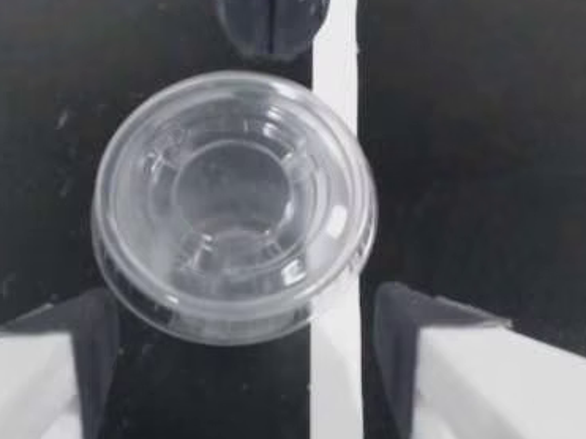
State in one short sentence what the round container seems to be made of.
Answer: It seems to be made of clear plastic.
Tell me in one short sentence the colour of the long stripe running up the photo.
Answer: The stripe is white.
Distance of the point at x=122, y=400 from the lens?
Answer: Roughly 171 millimetres.
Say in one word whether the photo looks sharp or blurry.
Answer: Blurry
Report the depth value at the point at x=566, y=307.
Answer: Looks like 180 millimetres.
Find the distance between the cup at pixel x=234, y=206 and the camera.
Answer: Maybe 175 millimetres.
